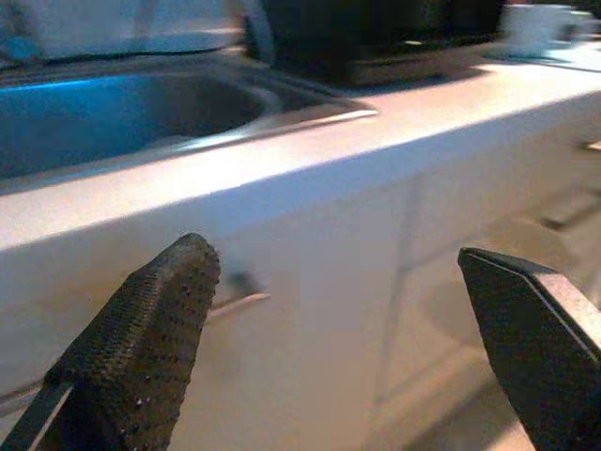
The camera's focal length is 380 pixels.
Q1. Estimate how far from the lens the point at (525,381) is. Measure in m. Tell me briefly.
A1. Around 0.074 m.

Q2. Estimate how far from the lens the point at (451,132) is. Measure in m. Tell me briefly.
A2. Around 0.353 m.

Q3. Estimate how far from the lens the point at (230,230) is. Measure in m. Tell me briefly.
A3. Around 0.255 m.

